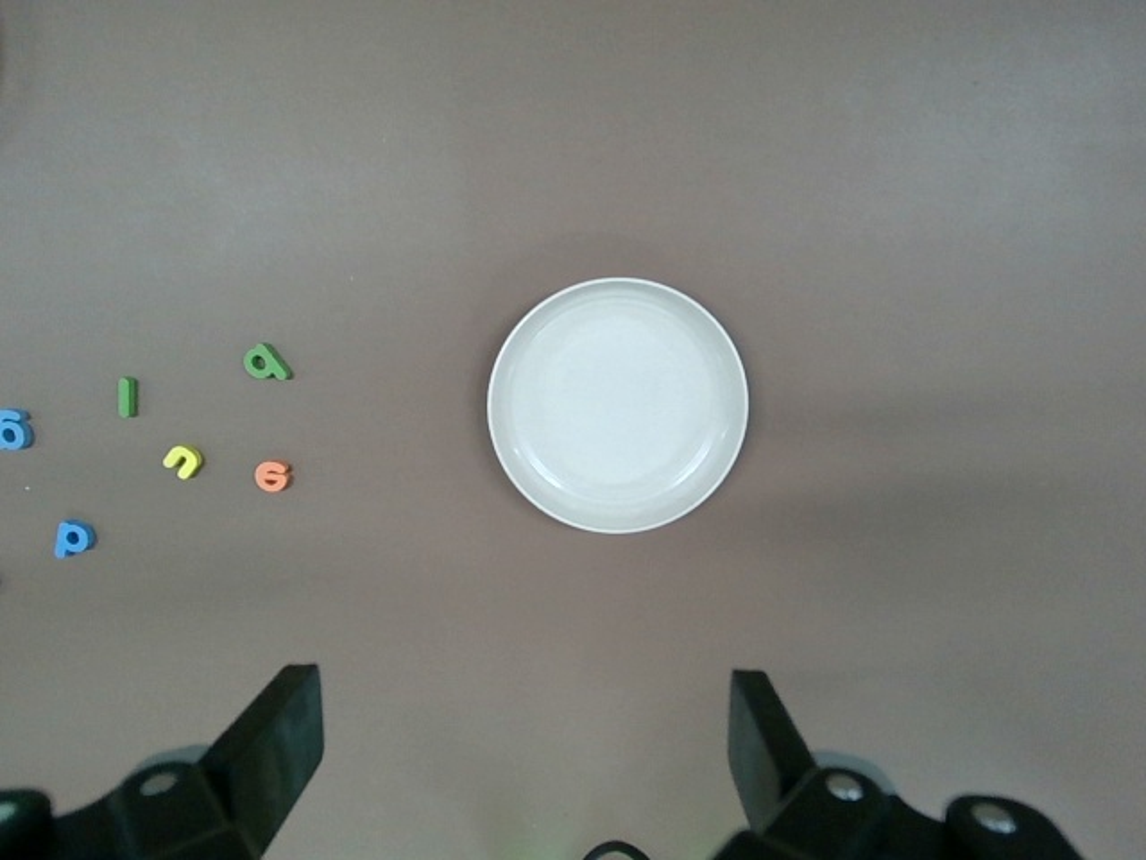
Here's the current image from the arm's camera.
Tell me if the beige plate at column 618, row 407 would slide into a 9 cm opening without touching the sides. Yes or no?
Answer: No.
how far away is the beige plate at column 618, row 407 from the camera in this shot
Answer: About 54.9 cm.
